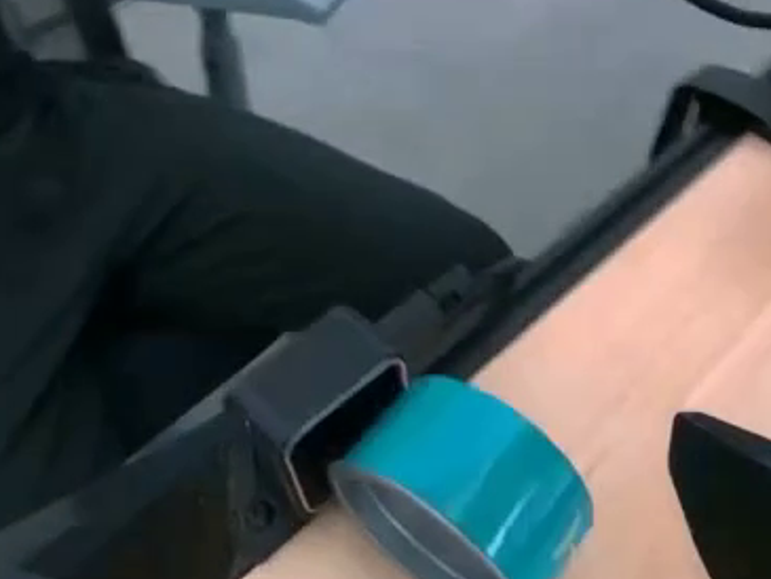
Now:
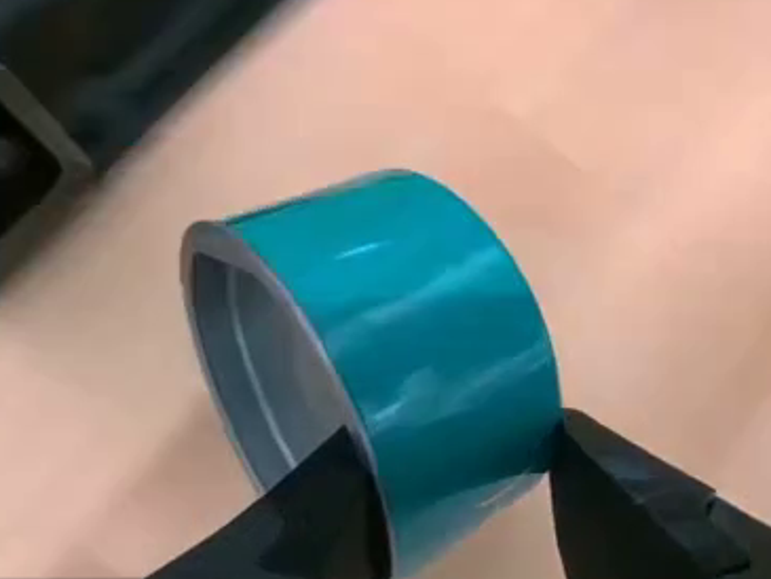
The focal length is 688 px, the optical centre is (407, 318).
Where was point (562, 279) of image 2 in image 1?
hidden
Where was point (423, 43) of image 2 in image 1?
[631, 357]
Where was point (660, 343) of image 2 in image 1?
out of view
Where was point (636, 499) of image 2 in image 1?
on the gripper
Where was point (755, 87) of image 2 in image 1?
out of view
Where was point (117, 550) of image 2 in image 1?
out of view
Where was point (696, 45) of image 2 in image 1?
out of view
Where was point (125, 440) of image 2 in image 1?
out of view
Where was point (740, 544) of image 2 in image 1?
on the gripper
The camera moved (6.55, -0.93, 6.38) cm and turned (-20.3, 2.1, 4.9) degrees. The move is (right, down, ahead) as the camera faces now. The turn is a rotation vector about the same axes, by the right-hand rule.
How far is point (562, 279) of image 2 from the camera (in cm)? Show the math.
Same point in image 1: hidden, so can't triangulate
Estimated depth ≈ 15.9 cm
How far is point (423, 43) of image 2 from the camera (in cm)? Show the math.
Same point in image 1: (631, 357)
Lens distortion: small
Corrected for the turn = (631, 357) rotated by (20.3, -2.1, -4.9) degrees = (605, 89)
Shift in x = 605 − 423 = 182 px
Pixels from centre = 605 − 407 = 198 px
Depth = (focal length × move right − pixels from centre × move ahead) / shift = (688 × 6.55 − 198 × 6.38) / 182 = (4506.4 − 1263.24) / 182 = 3243.16 / 182 = 17.8 cm
